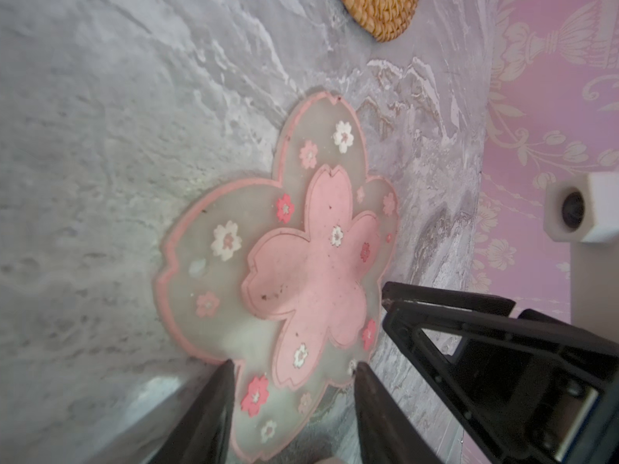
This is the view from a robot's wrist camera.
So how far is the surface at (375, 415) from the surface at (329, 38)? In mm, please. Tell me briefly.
About 133 mm, straight-line.
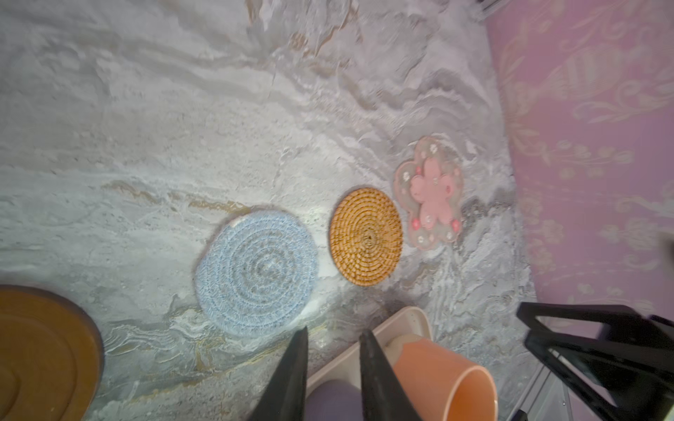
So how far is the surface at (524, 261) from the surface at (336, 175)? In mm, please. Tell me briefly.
About 474 mm, straight-line.
